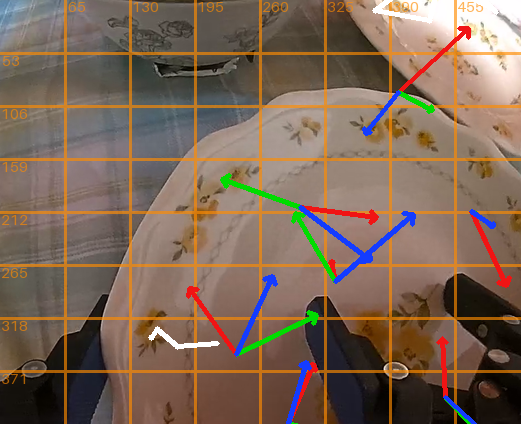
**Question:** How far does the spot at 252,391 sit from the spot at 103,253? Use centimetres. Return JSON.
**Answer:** {"answer_cm": 8.1}

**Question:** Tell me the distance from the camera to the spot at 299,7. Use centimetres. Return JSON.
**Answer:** {"answer_cm": 22.3}

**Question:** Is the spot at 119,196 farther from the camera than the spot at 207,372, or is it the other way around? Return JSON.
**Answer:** {"answer": "spot at 119,196"}

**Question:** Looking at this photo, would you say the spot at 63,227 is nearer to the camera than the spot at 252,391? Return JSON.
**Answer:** {"answer": false}

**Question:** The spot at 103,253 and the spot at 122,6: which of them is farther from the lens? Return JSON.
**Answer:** {"answer": "spot at 103,253"}

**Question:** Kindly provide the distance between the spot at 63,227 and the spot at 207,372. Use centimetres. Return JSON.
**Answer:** {"answer_cm": 8.8}

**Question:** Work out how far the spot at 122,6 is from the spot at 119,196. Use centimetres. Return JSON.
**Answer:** {"answer_cm": 8.1}

